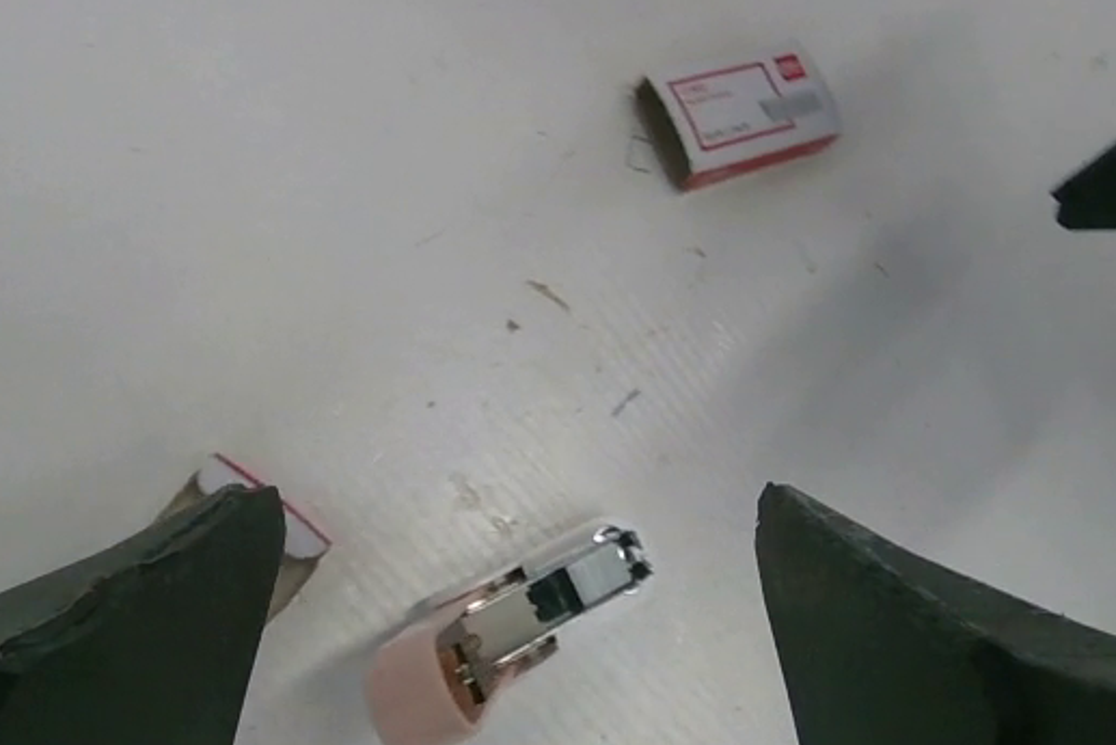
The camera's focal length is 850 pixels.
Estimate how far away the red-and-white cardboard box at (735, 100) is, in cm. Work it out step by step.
Actual size ≈ 3.8 cm
Opposite edges: (724, 62), (756, 168)
Apparent size = sqrt((756 - 724)^2 + (168 - 62)^2) = 111 px
Distance = focal length * actual size / apparent size = 850 * 3.8 / 111 = 29.1 cm
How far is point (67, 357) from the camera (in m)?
0.22
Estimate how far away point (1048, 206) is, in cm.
33.5
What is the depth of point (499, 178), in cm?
26.7
